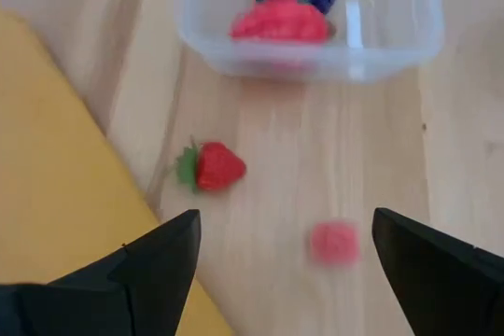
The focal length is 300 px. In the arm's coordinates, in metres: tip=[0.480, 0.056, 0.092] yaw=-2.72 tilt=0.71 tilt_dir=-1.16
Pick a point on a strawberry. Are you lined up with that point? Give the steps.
Strawberry: pixel (214, 166)
Where the gripper would land, going straight down: (271, 247)
Offset right in the picture ~ -0.037 m
Offset up in the picture ~ 0.045 m
Picture right, in the arm's axes = (cos(yaw), sin(yaw)) = (cos(-2.72), sin(-2.72)) = (-0.912, -0.409)
Picture up, in the arm's axes = (-sin(yaw), cos(yaw)) = (0.409, -0.912)
Move = offset right * picture right + offset up * picture up = -0.037 * (-0.912, -0.409) + 0.045 * (0.409, -0.912) = (0.052, -0.026) m
Goal = tip + move = (0.480, 0.056) + (0.052, -0.026) = (0.532, 0.030) m
Length of the move = sqrt(0.052**2 + (-0.026)**2) = 0.058 m
Lined up (within 0.02 m)? 0.058 >= 0.02, so no
